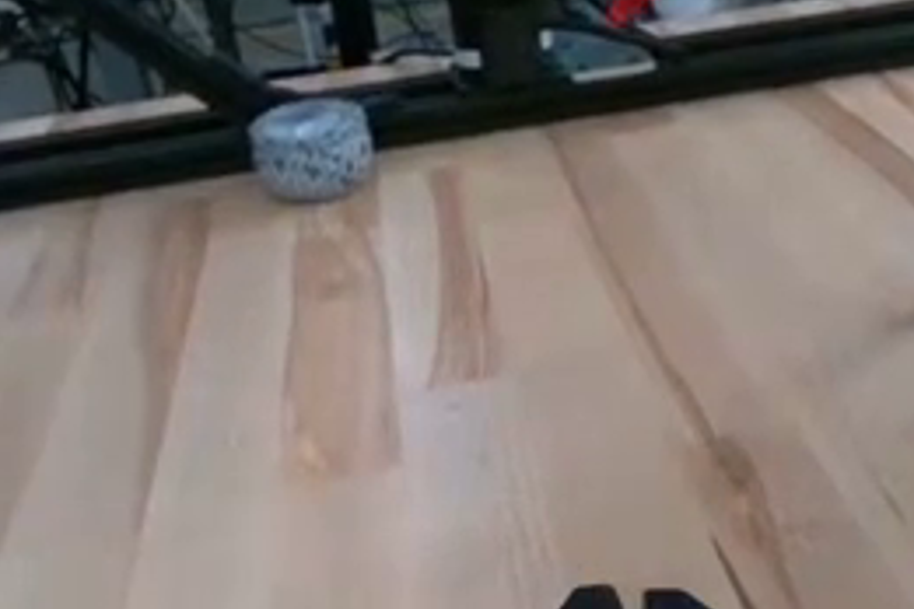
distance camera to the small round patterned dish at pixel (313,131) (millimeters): 590
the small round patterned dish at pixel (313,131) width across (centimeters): 6
